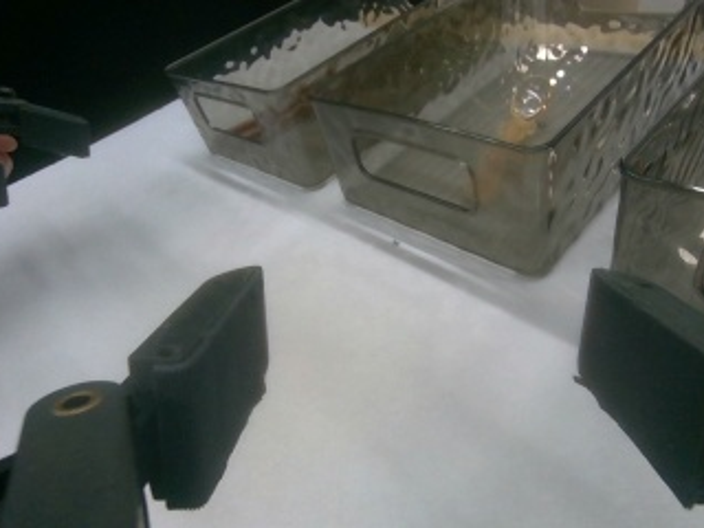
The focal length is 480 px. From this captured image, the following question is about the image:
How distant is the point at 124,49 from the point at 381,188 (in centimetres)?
73.6

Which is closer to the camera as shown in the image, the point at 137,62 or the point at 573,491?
the point at 573,491

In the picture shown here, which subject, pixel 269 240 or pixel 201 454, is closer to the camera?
pixel 201 454

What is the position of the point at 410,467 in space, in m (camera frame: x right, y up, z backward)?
(0.023, -0.080, -0.186)

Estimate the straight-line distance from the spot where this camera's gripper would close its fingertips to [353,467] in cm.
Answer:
11.0

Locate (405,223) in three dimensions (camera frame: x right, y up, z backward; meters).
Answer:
(0.033, 0.024, -0.286)

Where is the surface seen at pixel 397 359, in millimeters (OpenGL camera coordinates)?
(22, -45, -224)

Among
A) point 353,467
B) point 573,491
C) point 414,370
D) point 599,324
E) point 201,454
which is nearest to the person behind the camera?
point 201,454

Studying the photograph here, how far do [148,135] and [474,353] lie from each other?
42.7cm

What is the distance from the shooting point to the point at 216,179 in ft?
1.301

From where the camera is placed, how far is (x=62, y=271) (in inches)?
13.99

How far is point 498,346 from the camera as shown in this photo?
21.4cm

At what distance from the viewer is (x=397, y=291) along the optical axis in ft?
0.837

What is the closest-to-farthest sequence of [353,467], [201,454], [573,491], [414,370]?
1. [201,454]
2. [573,491]
3. [353,467]
4. [414,370]

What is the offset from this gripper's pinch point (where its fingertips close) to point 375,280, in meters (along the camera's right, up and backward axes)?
(-0.002, -0.001, -0.154)

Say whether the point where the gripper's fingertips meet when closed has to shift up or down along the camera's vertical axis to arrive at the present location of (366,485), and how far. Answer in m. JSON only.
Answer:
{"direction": "down", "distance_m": 0.078}

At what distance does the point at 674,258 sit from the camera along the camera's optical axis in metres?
0.167

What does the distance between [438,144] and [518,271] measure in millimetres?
76

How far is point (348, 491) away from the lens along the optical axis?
18.6 cm

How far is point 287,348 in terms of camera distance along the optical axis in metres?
0.247

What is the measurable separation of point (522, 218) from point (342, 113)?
11.4 cm

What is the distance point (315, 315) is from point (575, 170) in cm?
14.7

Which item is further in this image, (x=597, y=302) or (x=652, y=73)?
(x=652, y=73)

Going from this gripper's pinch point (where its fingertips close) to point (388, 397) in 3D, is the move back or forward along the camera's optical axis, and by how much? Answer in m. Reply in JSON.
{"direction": "forward", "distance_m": 0.099}

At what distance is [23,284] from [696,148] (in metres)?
0.432

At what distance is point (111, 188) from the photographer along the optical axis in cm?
43.5

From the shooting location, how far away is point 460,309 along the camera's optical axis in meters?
0.236
